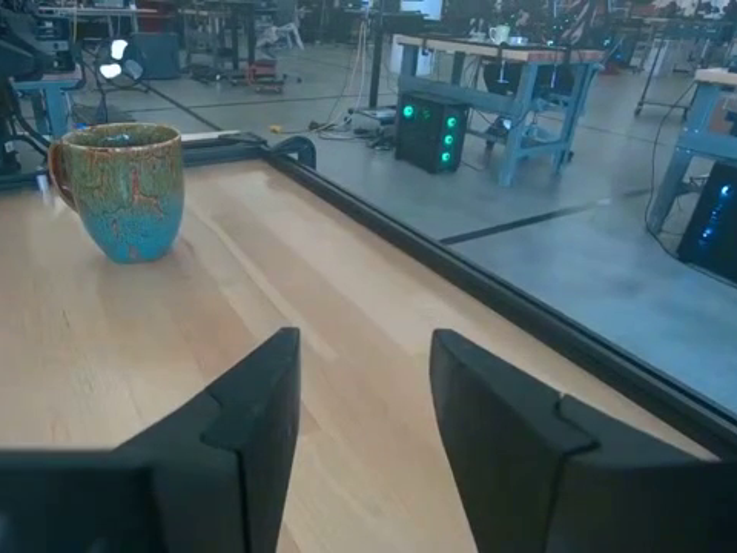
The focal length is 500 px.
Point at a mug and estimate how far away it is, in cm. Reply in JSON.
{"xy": [117, 162], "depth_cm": 40.8}
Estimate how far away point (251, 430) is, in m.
0.061
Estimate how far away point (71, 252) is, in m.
0.482
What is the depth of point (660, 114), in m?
4.237
